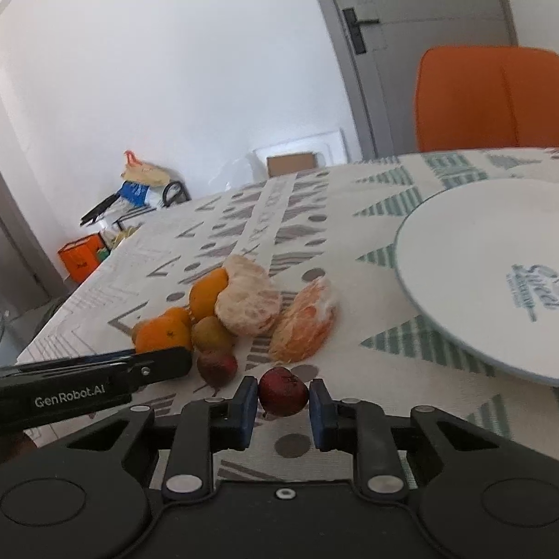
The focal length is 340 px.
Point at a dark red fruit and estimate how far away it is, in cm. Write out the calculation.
Position in the image: (218, 368)
Edge pixels: (201, 376), (234, 357)
Apparent size = sqrt((234 - 201)**2 + (376 - 357)**2) = 38 px
Actual size ~ 2.4 cm
Distance = focal length * actual size / apparent size = 340 * 2.4 / 38 = 21.5 cm
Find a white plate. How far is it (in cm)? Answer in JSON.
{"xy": [527, 272], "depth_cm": 19.2}
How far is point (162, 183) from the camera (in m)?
1.69
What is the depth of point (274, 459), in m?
0.16
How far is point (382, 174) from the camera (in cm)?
38.7
